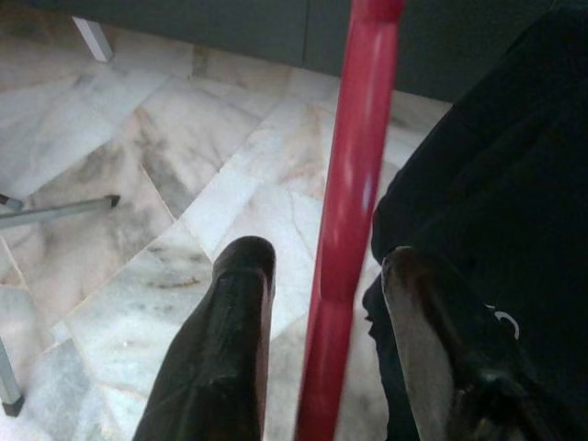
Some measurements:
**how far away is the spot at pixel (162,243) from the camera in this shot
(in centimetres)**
Around 84.8 centimetres.

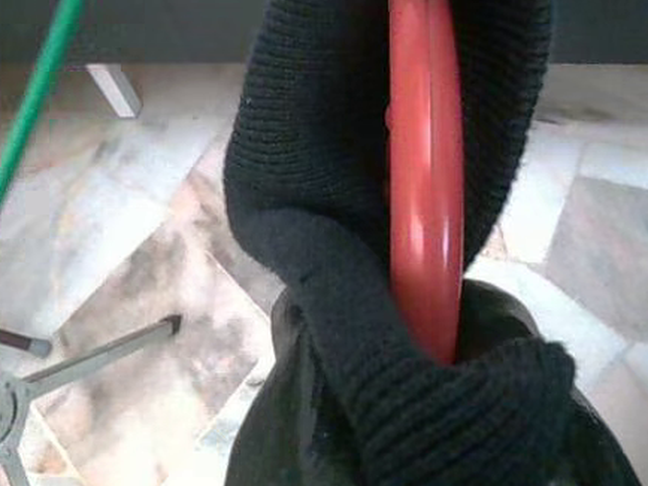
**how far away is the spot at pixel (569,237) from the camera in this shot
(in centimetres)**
Around 89.7 centimetres.

